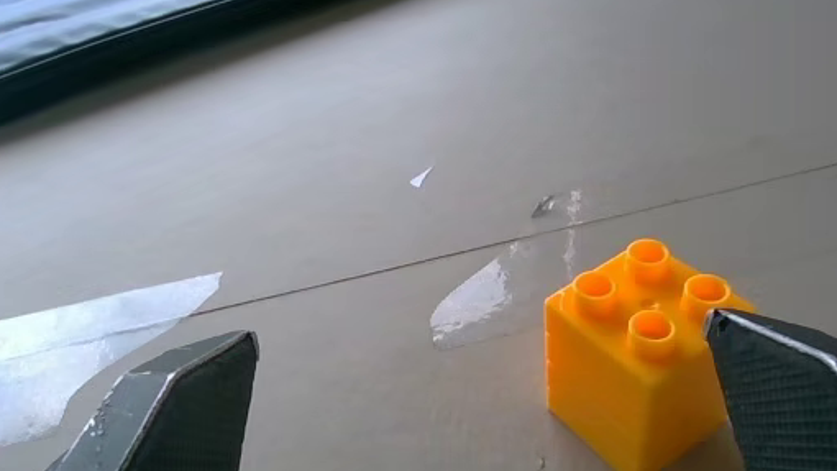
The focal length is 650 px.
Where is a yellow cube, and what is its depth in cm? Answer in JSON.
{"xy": [631, 376], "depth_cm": 12.2}
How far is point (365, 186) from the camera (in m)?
0.260
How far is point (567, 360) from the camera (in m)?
0.140
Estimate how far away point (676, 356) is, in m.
0.120
